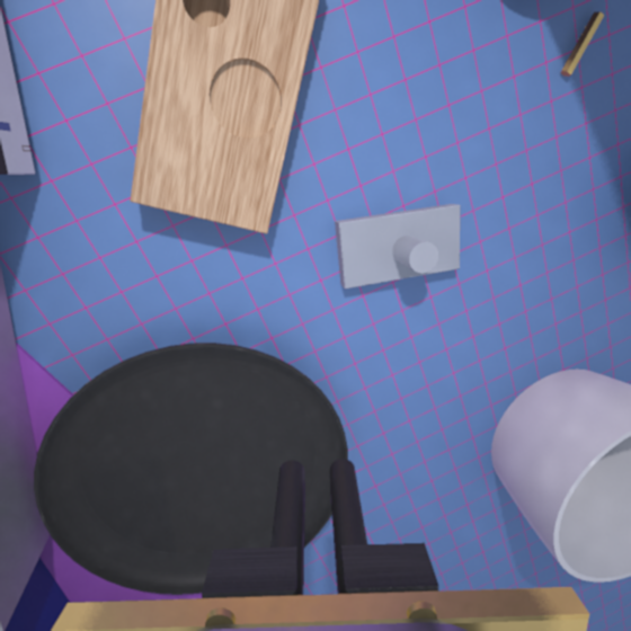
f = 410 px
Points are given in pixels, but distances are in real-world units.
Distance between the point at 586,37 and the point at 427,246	144 mm
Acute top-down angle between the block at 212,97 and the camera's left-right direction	75°
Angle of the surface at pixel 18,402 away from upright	0°
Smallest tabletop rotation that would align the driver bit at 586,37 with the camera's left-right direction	64°
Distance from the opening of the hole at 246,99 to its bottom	3 mm
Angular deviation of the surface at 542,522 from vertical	3°
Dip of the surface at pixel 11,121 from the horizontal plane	77°
